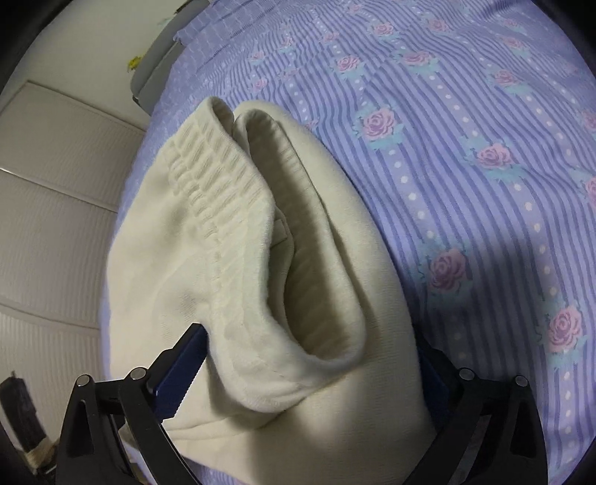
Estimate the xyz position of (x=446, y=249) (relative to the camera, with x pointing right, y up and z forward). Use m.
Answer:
(0.076, 0.003, 0.103)

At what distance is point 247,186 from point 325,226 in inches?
1.74

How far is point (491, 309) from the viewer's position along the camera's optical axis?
8.2 cm

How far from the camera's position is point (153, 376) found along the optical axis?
68 mm

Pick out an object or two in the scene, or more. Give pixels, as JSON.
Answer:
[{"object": "open waistband", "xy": [209, 209]}, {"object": "pants", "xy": [261, 299]}]

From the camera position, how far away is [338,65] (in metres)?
0.176

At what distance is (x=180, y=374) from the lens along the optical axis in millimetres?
80

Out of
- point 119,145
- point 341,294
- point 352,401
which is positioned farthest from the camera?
point 119,145

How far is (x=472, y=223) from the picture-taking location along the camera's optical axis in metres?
0.096

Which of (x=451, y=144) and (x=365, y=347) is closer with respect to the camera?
(x=365, y=347)

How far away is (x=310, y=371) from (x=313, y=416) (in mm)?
26

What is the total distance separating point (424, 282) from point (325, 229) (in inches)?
2.35

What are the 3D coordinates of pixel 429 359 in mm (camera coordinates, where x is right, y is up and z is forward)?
(54, -44, 79)

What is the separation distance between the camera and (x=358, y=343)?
0.083 m

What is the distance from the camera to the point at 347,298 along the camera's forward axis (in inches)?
3.72

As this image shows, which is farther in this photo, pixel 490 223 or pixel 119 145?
pixel 119 145

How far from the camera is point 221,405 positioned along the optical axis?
0.097 metres

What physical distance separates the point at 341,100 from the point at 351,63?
60 mm
